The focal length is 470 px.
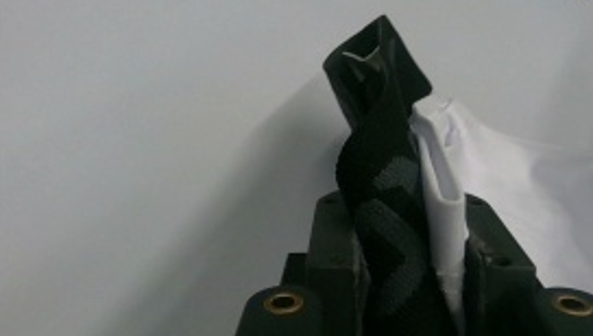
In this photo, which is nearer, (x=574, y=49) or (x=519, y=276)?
(x=519, y=276)

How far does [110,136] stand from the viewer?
20.6 cm

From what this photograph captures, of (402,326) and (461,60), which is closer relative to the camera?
(402,326)

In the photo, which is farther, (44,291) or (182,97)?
(182,97)

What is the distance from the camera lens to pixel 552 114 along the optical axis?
0.881 feet

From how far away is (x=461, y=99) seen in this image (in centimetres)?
26.3

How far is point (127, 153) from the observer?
20.0 centimetres

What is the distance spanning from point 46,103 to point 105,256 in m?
0.085

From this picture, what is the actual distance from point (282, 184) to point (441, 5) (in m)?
0.210

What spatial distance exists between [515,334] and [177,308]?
4.49 inches

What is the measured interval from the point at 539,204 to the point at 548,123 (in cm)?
7.3

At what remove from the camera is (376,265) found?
0.084 meters

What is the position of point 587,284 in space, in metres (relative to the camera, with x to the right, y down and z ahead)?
(0.127, 0.051, 0.189)

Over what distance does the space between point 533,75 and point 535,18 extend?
7.8 cm

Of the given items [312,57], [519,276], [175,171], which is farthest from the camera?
[312,57]

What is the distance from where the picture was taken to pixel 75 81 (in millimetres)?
227

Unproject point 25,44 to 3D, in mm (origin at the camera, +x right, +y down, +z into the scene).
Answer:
(-124, -56, 239)

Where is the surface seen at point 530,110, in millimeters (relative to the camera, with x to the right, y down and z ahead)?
(139, -35, 267)

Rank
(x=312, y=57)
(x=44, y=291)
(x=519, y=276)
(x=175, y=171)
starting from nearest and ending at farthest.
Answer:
(x=519, y=276) → (x=44, y=291) → (x=175, y=171) → (x=312, y=57)

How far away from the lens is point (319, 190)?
198mm

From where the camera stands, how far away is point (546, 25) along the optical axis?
0.338 meters

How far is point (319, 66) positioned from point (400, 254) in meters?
0.193

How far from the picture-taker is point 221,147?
0.210 metres
